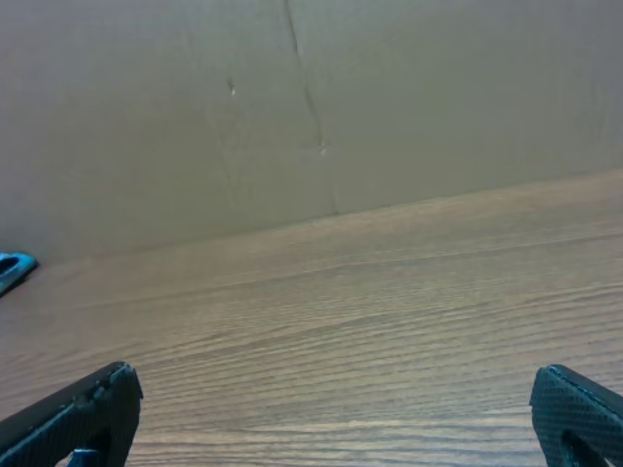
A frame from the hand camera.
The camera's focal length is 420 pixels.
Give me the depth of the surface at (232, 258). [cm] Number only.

60.5

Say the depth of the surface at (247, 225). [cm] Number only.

67.7

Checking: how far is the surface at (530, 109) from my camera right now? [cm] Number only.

53.3

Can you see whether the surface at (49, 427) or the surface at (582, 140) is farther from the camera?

surface at (582, 140)

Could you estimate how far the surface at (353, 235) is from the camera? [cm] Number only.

57.0

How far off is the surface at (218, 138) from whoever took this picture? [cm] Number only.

61.2

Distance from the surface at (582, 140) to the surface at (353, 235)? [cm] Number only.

33.1

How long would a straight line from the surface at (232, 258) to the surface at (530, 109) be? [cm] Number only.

45.0

